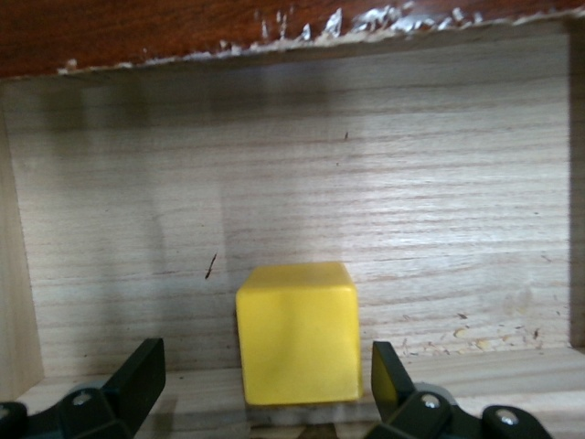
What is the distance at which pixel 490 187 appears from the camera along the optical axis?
0.184 meters

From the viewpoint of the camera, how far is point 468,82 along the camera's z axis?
180mm

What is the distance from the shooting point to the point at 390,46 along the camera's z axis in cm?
10.5

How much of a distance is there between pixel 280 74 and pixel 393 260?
0.374ft

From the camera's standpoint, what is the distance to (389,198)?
0.186 meters

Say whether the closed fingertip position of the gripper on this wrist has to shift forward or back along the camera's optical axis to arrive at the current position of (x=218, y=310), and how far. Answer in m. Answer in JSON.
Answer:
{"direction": "forward", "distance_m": 0.030}

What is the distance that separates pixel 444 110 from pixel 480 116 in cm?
1.9

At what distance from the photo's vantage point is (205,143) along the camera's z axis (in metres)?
0.186

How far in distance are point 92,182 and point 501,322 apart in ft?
0.766

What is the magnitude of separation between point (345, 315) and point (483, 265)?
0.307 feet

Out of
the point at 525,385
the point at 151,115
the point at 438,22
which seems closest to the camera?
the point at 438,22

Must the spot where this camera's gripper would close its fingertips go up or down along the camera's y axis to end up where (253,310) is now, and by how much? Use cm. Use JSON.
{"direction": "up", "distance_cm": 2.3}

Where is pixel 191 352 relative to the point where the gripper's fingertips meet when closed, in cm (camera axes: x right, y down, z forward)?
(-4.7, 1.3, 3.2)

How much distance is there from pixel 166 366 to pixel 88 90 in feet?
0.510

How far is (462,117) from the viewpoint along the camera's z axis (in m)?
0.182

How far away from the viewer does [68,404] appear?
102 mm

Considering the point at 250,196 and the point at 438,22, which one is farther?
the point at 250,196

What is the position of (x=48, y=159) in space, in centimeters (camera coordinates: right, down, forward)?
(-13.2, -3.3, 18.9)

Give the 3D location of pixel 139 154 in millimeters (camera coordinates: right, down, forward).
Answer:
(-83, -36, 187)

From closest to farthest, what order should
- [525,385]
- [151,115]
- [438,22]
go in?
[438,22]
[525,385]
[151,115]

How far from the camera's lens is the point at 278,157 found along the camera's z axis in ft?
0.610

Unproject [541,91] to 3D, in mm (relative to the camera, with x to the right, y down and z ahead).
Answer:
(126, -66, 179)

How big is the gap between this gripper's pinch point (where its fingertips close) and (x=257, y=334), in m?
0.023

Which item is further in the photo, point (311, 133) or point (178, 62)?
point (311, 133)

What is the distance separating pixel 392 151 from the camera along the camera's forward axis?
0.184 metres

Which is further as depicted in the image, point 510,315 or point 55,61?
point 510,315

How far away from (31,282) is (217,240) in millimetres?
107
